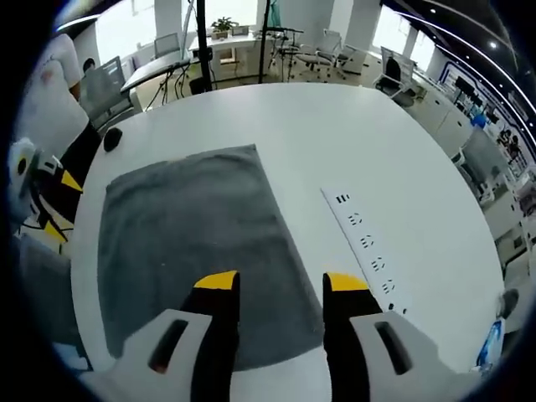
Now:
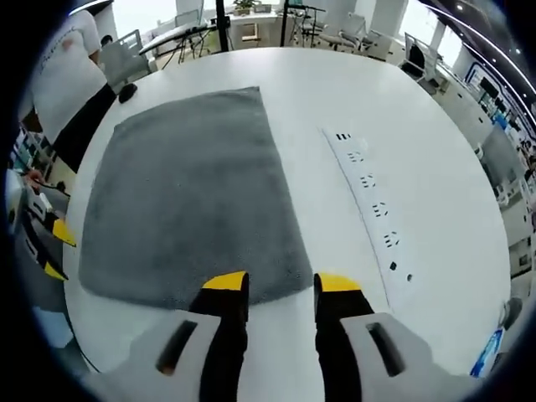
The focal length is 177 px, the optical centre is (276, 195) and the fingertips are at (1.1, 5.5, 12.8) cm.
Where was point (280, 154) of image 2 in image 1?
[288, 226]
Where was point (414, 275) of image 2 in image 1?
[408, 309]
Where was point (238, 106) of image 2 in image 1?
[238, 171]
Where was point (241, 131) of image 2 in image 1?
[245, 201]
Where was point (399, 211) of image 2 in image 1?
[393, 260]
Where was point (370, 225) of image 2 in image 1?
[370, 278]
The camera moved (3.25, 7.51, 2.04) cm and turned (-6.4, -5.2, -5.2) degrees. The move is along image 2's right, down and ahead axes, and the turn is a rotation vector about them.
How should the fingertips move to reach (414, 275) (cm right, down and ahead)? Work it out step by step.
Match in image 1: (408, 309)
Lens distortion: too large to triangulate
Depth by eye: about 15.8 cm
Right of the camera: about 17.7 cm
Down from the camera: about 10.2 cm
Offset = (right, down, depth) - fingertips = (17.7, 10.2, 15.8) - (1.1, 5.5, 12.8) = (16.6, 4.7, 3.0) cm
Between the fingers? no
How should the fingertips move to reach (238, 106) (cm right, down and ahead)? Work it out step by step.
Match in image 1: (238, 171)
Lens distortion: too large to triangulate
Depth by eye: about 27.5 cm
Right of the camera: about -6.6 cm
Down from the camera: about -15.4 cm
Offset = (right, down, depth) - fingertips = (-6.6, -15.4, 27.5) - (1.1, 5.5, 12.8) = (-7.7, -20.9, 14.7) cm
Between the fingers? no
